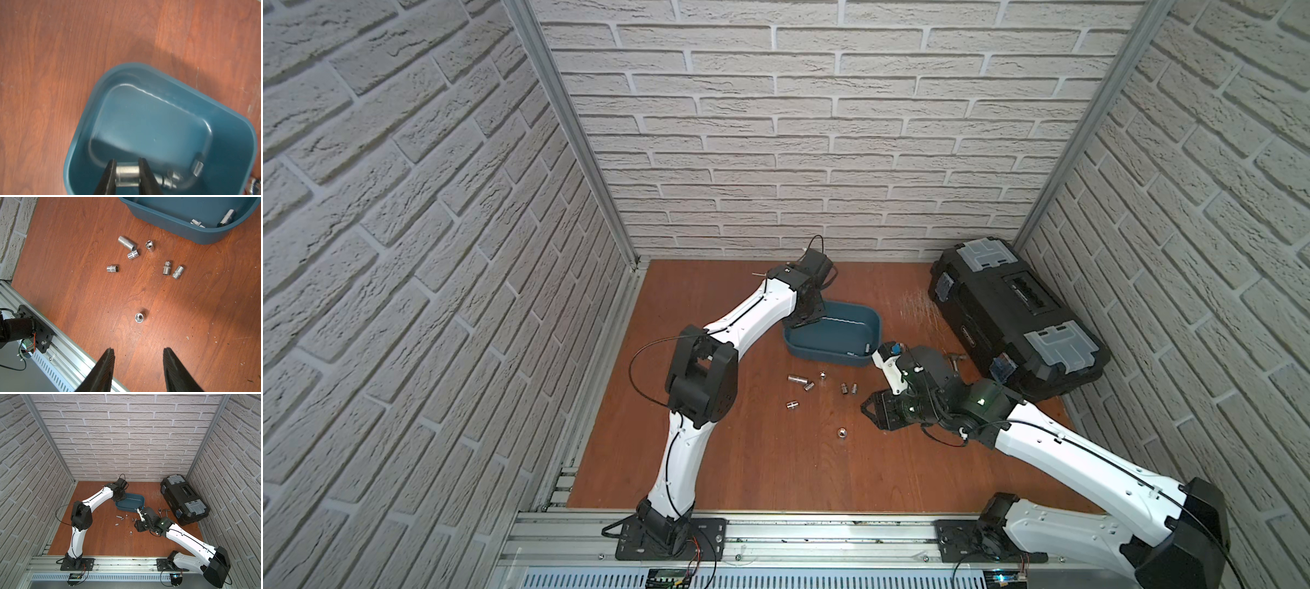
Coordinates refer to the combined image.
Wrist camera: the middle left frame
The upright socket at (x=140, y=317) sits 0.144 metres from the gripper's fingertips.
